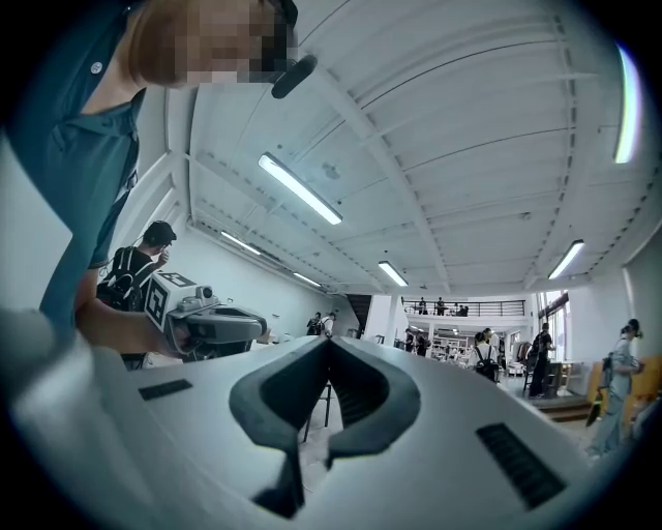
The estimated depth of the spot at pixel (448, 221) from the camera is 1.77 m.
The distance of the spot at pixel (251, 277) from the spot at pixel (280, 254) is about 1.47 m.
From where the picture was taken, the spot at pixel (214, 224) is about 3.71 m away.
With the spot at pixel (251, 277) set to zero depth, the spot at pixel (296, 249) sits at -0.65 m.
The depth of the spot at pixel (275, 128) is 1.28 m.
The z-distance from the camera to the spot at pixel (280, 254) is 4.26 m.
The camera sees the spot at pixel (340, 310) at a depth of 6.29 m.
